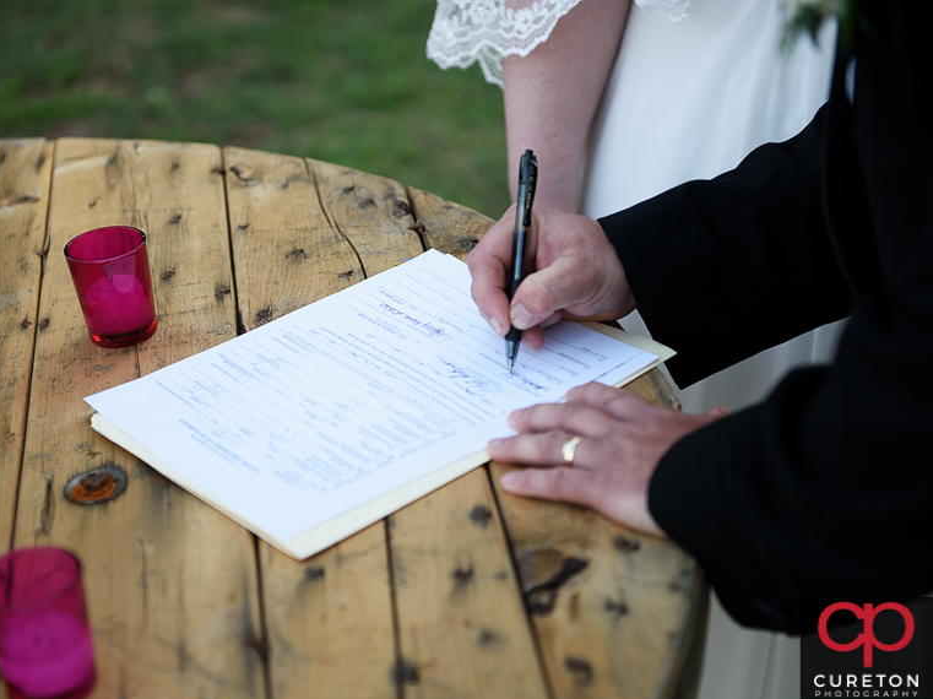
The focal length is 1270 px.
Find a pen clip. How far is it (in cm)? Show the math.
Position in the image: (526, 185)
Edges: (524, 226), (529, 150)
Span in pixels = √((529 − 524)² + (226 − 150)²) = 76 px
Physical span ≈ 4.3 cm
Depth = focal length × physical span / span in pixels = 1270 × 4.3 / 76 = 71.9 cm
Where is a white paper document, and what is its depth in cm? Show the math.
Position in the image: (351, 402)
Edges: (115, 442), (665, 348)
Span in pixels = √((665 − 115)² + (442 − 348)²) = 558 px
Physical span ≈ 29.3 cm
Depth = focal length × physical span / span in pixels = 1270 × 29.3 / 558 = 66.7 cm
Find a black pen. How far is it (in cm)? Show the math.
Position in the image: (521, 240)
Edges: (509, 370), (529, 150)
Span in pixels = √((529 − 509)² + (370 − 150)²) = 221 px
Physical span ≈ 12.4 cm
Depth = focal length × physical span / span in pixels = 1270 × 12.4 / 221 = 71.3 cm
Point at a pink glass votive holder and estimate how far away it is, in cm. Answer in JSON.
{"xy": [38, 627], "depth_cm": 52.9}
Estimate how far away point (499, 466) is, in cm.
63.2
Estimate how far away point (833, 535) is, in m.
0.556
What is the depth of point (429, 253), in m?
0.807
